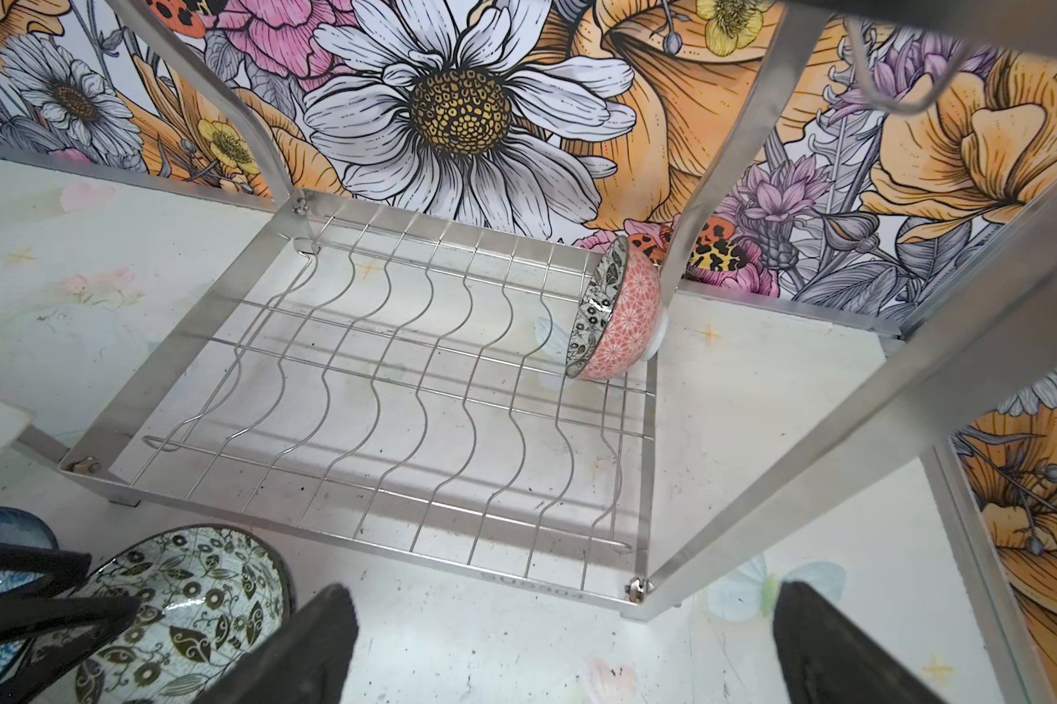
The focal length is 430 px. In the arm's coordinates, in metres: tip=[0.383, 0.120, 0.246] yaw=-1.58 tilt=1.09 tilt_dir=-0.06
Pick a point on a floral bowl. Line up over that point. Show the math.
Floral bowl: at (622, 297)
Going straight down, the gripper lands at: (526, 667)
Gap right in the image ≈ 0.053 m
Gap up in the image ≈ 0.195 m
Image right, in the arm's axes = (cos(yaw), sin(yaw)) = (cos(-1.58), sin(-1.58)) = (-0.009, -1.000)
Image up, in the arm's axes = (-sin(yaw), cos(yaw)) = (1.000, -0.009)
Move = gap right · image right + gap up · image up = 0.053 · (-0.009, -1.000) + 0.195 · (1.000, -0.009) = (0.195, -0.055) m
Target = tip + move = (0.383, 0.120) + (0.195, -0.055) = (0.578, 0.065) m
Length of the move = √(0.195² + (-0.055)²) = 0.203 m
Lined up already (within 0.02 m)? 0.203 ≥ 0.02, so no
